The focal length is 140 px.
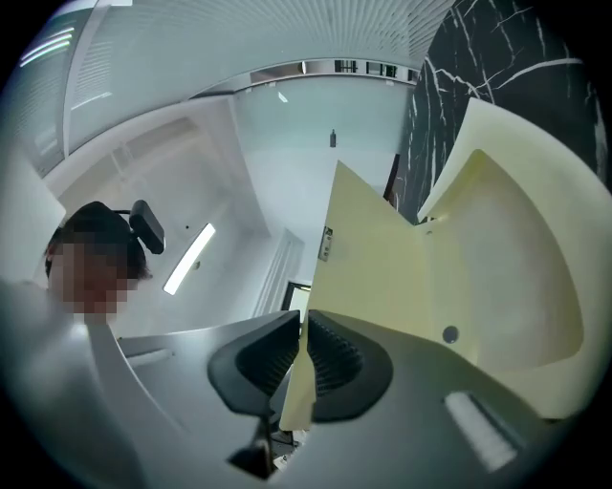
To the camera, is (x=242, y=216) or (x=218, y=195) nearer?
(x=218, y=195)

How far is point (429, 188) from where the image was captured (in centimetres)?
28.3

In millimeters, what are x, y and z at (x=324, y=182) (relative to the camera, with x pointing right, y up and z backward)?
(336, 956, -2268)

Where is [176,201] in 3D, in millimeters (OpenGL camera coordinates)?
(-2178, 664, -1946)

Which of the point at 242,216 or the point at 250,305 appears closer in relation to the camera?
the point at 250,305

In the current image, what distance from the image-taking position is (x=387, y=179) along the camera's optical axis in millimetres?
1973

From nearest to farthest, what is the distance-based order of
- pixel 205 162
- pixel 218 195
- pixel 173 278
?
pixel 173 278
pixel 205 162
pixel 218 195

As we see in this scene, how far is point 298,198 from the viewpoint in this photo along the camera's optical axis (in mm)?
2638

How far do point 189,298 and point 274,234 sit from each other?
8.001 feet

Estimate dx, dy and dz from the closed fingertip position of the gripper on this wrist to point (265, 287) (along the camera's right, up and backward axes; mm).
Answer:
(-736, -831, -2534)

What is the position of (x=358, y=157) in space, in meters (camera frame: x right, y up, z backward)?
(0.762, 1.187, -1.808)

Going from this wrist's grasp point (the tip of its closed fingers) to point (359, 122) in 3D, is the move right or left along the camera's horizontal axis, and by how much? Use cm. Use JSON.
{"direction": "right", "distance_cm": 67.3}

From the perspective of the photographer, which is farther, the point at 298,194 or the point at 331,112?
the point at 298,194

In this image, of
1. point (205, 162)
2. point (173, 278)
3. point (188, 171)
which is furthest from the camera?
point (205, 162)

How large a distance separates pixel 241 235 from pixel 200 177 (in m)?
1.851

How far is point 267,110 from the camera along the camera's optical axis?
146.9 centimetres

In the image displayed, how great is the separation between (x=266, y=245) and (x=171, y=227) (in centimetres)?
216.7

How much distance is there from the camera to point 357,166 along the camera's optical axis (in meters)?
1.932

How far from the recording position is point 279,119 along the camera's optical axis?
61.00 inches

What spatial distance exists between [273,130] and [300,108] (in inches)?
18.92

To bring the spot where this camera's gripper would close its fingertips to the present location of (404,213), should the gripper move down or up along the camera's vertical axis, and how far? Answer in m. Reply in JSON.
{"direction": "up", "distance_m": 0.147}

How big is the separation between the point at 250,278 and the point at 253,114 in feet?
10.108

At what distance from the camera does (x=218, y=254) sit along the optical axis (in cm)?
302.4

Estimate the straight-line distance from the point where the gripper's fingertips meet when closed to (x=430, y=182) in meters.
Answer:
0.417

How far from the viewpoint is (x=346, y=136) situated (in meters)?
1.558

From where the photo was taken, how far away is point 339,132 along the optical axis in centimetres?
154.1

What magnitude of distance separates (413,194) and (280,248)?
3.062m
